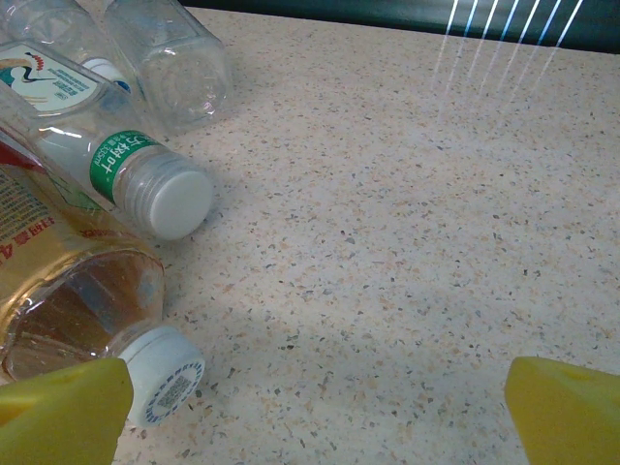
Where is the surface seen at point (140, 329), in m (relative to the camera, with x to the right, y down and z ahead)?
(-0.057, 0.032, 0.127)

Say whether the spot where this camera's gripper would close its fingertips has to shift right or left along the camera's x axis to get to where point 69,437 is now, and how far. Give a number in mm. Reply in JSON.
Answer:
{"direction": "left", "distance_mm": 48}

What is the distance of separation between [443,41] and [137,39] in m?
0.28

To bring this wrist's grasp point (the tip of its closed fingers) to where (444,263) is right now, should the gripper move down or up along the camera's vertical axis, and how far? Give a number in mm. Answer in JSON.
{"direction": "up", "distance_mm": 20}

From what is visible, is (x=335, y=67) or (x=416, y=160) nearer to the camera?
(x=416, y=160)

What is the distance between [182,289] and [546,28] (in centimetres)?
41.7

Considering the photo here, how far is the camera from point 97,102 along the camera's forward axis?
192 millimetres

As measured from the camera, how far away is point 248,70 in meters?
0.32

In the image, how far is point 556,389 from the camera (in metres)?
0.08

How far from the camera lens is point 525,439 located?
3.42 inches

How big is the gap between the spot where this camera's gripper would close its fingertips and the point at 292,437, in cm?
7.2

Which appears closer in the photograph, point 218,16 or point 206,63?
point 206,63

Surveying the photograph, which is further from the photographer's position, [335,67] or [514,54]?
[514,54]

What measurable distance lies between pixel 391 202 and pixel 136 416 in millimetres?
170

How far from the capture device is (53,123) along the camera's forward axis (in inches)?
7.20

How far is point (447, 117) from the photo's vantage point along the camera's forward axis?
0.29 metres

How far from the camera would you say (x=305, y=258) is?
203mm

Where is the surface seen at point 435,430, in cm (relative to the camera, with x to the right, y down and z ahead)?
(5.0, 7.8, 15.1)

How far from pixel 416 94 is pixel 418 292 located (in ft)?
0.61

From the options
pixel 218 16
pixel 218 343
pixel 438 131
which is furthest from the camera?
pixel 218 16

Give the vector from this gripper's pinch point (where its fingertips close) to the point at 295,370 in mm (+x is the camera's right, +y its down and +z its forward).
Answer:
(-8, 24, 73)

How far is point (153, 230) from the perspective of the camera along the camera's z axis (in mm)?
177

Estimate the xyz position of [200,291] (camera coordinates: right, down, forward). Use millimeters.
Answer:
(-56, 27, 189)

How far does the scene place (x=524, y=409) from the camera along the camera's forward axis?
87 mm

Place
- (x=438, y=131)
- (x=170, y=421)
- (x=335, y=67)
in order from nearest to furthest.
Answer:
(x=170, y=421), (x=438, y=131), (x=335, y=67)

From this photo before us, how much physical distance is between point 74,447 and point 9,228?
0.303ft

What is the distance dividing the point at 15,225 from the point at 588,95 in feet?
1.29
